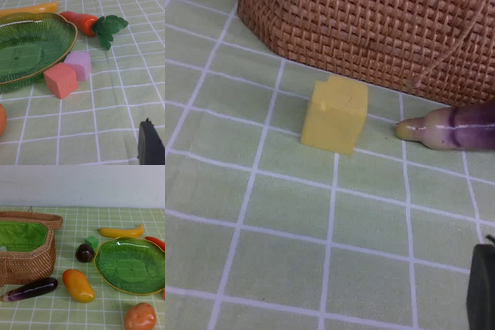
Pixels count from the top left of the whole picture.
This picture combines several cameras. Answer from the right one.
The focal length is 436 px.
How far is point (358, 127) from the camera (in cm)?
26.4
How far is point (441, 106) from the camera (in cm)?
34.6
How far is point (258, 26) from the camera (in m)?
0.331
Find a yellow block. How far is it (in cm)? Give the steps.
Pixel: (335, 115)
Edges: (327, 150), (346, 77)
Span in pixels = sqrt((346 - 327)**2 + (150 - 77)**2) = 75 px
Physical span ~ 4.8 cm
Distance = focal length * physical span / span in pixels = 436 * 4.8 / 75 = 27.9 cm
